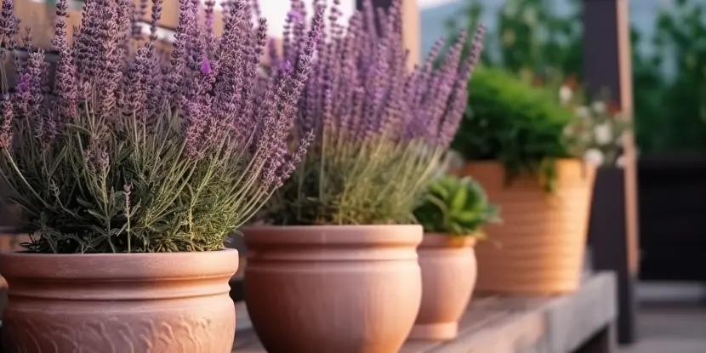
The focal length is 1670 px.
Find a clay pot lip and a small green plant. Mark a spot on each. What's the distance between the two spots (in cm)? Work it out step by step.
Clay pot lip: pixel (334, 235), depth ≈ 240.0 cm
Small green plant: pixel (514, 126), depth ≈ 358.7 cm
Offset in the image plane ≈ 42.0 cm
Depth offset = 358.7 - 240.0 = 118.7 cm
Total distance = √(offset in the image plane² + depth offset²) = √(42.0² + 118.7²) = 125.9 cm
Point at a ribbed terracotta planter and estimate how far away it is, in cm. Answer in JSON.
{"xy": [535, 230], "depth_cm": 357.2}
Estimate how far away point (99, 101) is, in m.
2.136
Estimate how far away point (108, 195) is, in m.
2.133
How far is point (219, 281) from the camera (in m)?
2.164
